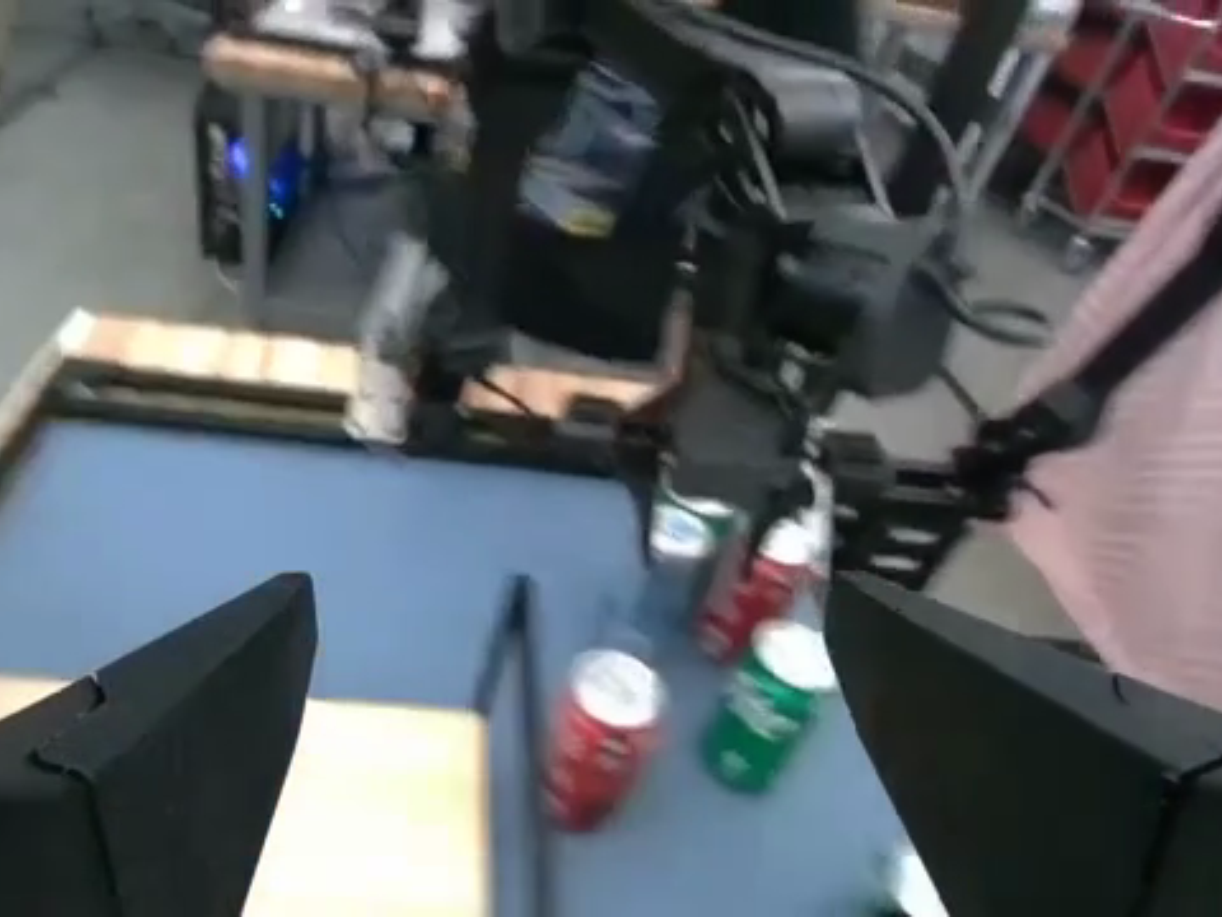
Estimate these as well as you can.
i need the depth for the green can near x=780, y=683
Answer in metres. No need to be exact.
0.53
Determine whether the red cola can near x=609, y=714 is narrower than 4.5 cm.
nope
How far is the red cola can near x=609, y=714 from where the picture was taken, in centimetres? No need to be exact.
49
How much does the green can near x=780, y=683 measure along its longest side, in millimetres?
131
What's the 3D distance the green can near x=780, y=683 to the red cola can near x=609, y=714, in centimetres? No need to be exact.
13
